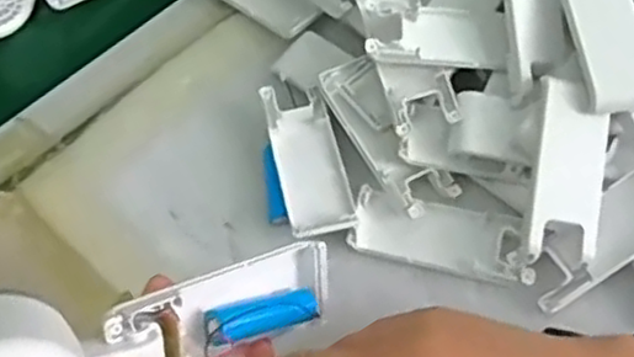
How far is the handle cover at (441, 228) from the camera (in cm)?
47.3
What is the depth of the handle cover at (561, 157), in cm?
45.6
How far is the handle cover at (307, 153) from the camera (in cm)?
49.6
